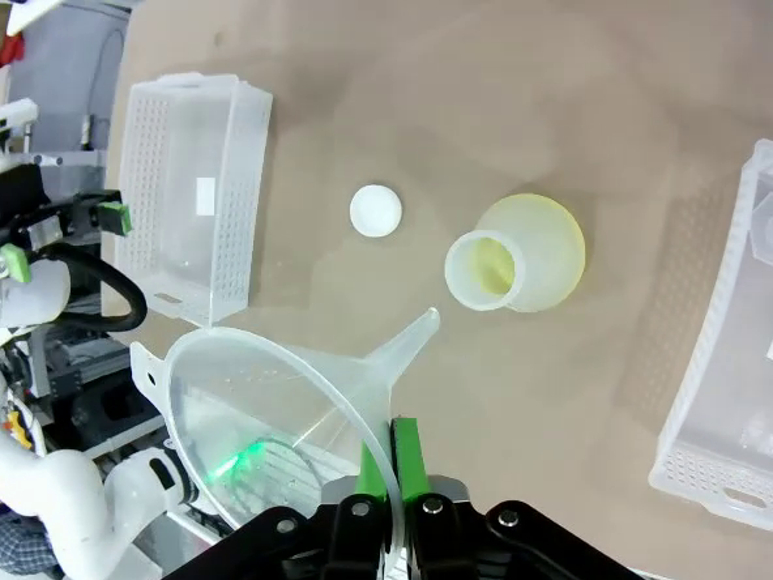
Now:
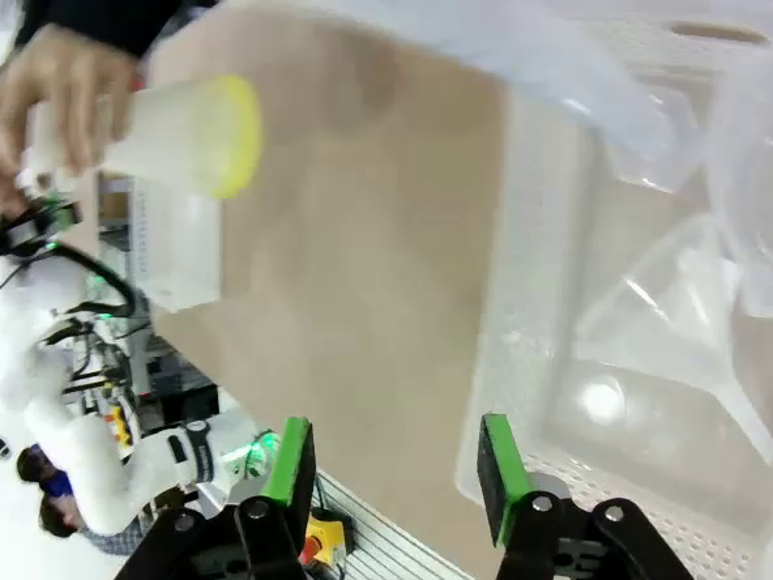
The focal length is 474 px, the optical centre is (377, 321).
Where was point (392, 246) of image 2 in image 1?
hidden
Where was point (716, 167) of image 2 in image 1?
out of view
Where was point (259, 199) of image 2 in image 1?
[331, 201]
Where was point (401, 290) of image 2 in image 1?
[544, 315]
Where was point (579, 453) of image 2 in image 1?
[695, 442]
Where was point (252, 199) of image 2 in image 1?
[318, 199]
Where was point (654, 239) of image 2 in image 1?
[766, 294]
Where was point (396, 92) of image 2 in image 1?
[556, 127]
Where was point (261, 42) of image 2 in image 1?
[344, 21]
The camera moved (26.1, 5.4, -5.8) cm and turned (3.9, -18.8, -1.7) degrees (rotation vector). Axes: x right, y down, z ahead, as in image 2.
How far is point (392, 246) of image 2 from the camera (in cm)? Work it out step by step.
In image 1: hidden, so can't triangulate
Estimated depth ≈ 40.7 cm
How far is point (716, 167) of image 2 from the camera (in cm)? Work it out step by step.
In image 1: out of view, so can't triangulate
Estimated depth ≈ 21.3 cm
